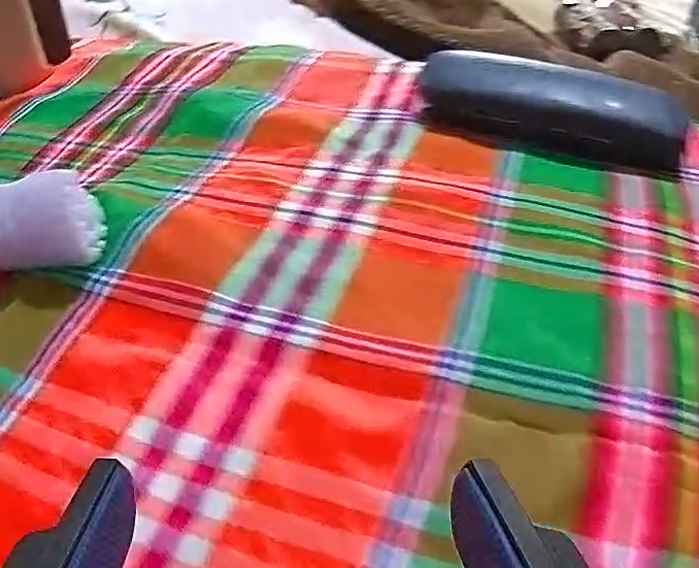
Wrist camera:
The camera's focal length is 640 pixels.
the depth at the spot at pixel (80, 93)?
372 mm or so.
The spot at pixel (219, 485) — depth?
Roughly 171 mm from the viewpoint.
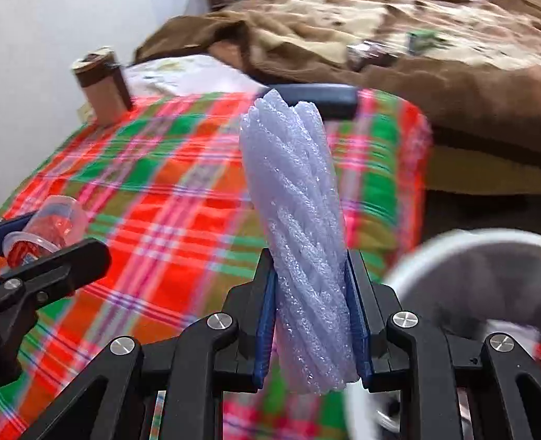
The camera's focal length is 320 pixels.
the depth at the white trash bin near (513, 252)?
214 mm or so.
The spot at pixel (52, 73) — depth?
Roughly 1098 mm from the viewpoint.
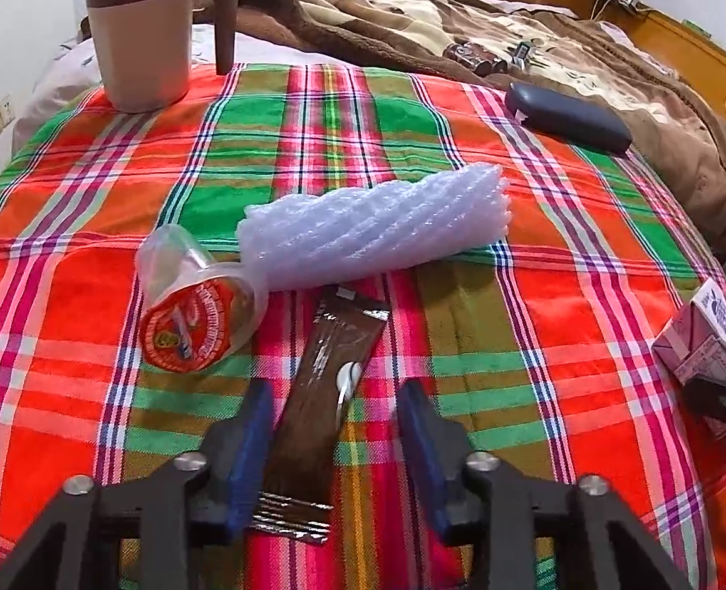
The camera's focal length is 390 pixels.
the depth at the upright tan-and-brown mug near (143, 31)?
181 mm or so.
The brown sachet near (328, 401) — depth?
Roughly 122 mm from the viewpoint.
